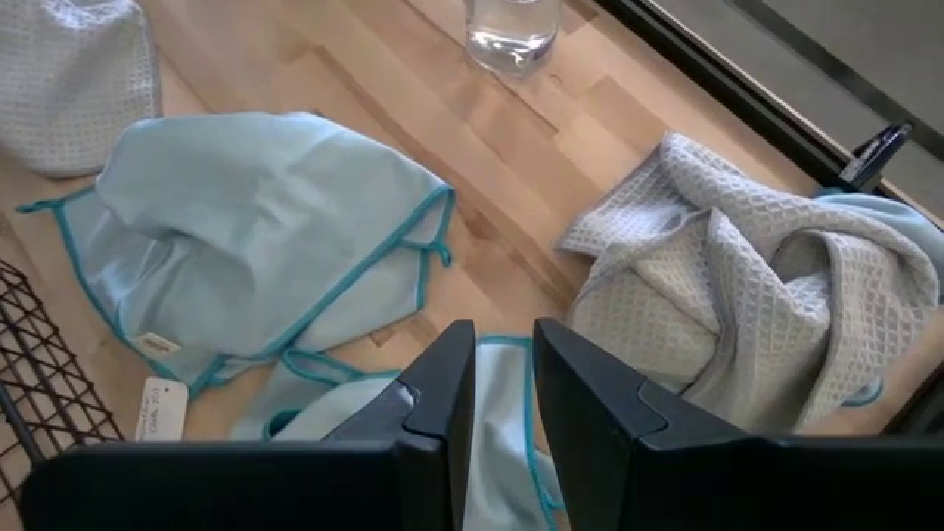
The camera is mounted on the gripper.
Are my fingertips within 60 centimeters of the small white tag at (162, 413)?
yes
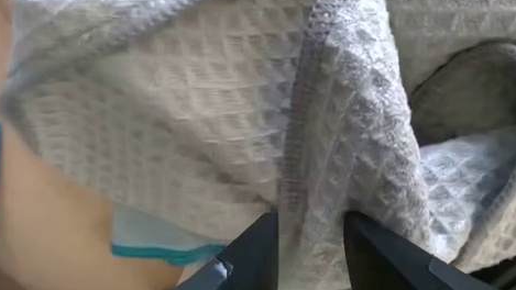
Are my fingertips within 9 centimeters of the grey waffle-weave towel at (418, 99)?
yes
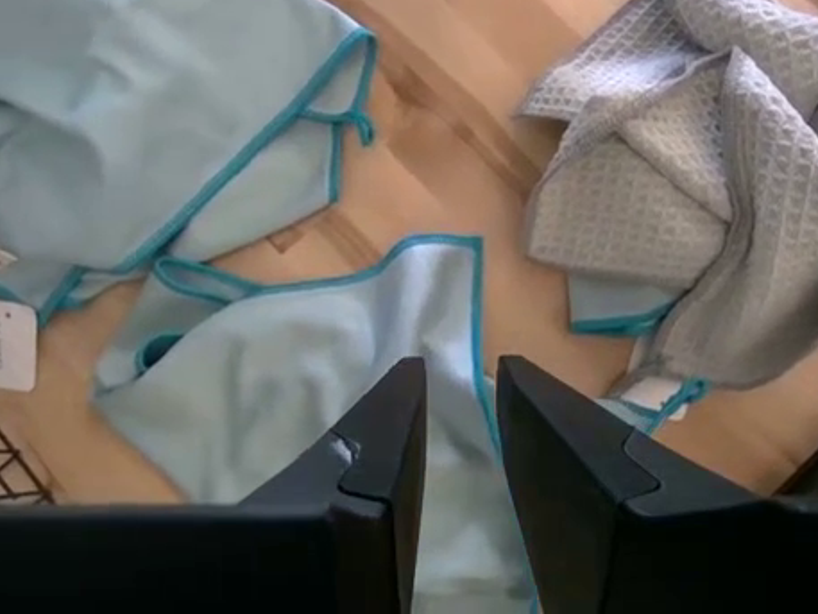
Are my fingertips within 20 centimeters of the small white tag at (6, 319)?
no
